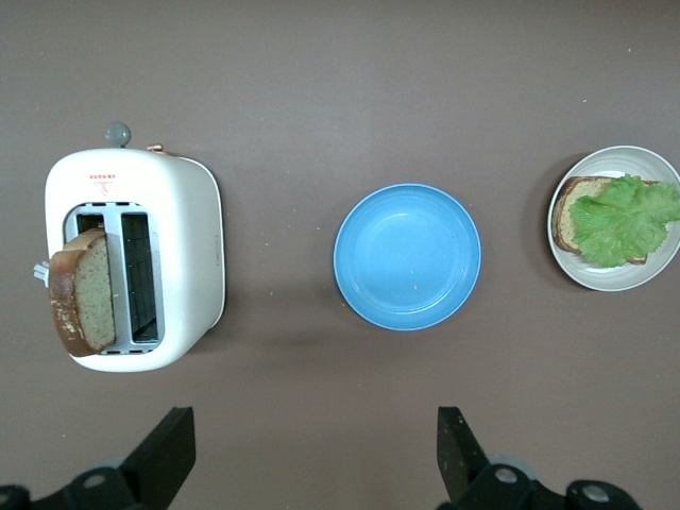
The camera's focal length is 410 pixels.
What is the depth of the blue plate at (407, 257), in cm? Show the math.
Actual size ≈ 19.8 cm
Edge pixels: (334, 257), (480, 257)
Size in pixels = 480 - 334 = 146 px
Distance from the camera = focal length × actual size / size in pixels = 410 × 19.8 / 146 = 55.6 cm
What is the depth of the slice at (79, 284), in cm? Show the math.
Actual size ≈ 10.3 cm
Edge pixels: (75, 238), (86, 354)
Size in pixels = √((86 - 75)² + (354 - 238)²) = 117 px
Distance from the camera = focal length × actual size / size in pixels = 410 × 10.3 / 117 = 36.1 cm
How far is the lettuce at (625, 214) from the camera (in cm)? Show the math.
Actual size ≈ 10.6 cm
Edge pixels: (610, 185), (647, 253)
Size in pixels = √((647 - 610)² + (253 - 185)²) = 77 px
Distance from the camera = focal length × actual size / size in pixels = 410 × 10.6 / 77 = 56.4 cm
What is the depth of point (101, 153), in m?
0.383
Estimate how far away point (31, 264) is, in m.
0.548
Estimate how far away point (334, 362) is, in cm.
59.0
